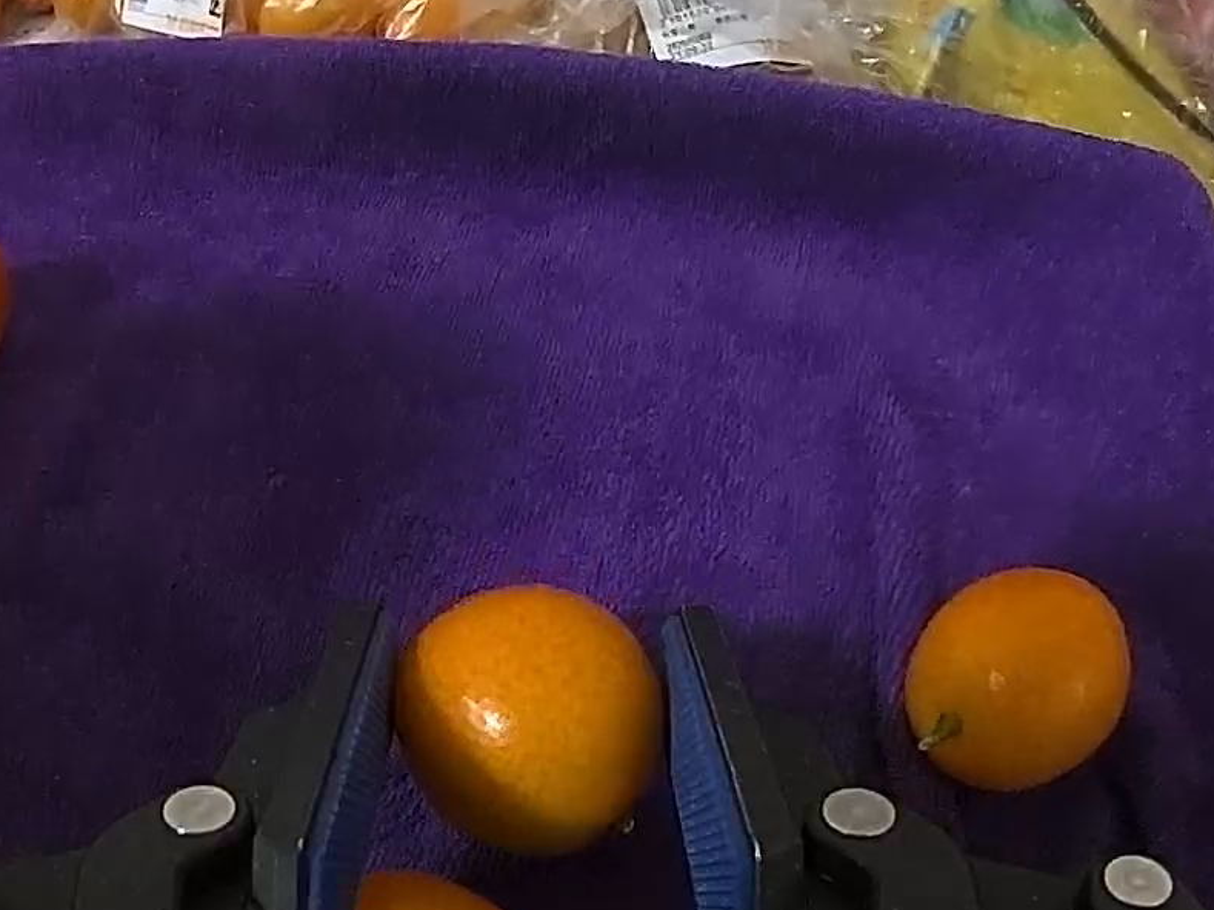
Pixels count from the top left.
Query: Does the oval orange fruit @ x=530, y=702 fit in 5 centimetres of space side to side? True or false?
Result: True.
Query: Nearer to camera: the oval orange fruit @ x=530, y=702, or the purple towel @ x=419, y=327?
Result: The oval orange fruit.
